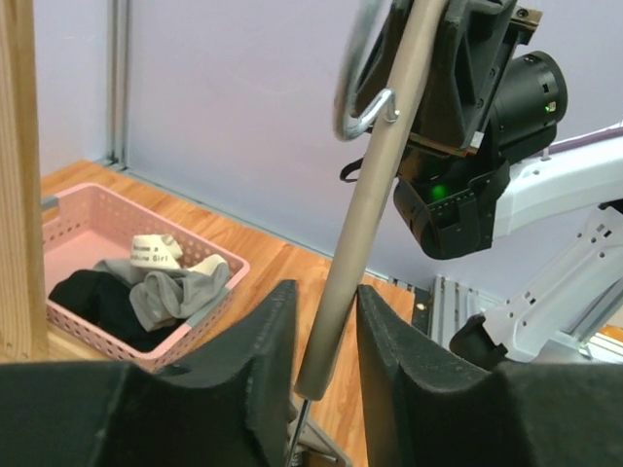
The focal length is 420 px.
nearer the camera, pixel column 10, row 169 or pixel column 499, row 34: pixel column 499, row 34
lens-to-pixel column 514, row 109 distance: 11.0 inches
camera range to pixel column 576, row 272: 16.8 inches
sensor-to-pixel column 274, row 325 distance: 4.0 inches
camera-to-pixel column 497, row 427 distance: 1.3 inches
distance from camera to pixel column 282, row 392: 4.2 inches
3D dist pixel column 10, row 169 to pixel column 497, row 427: 15.2 inches
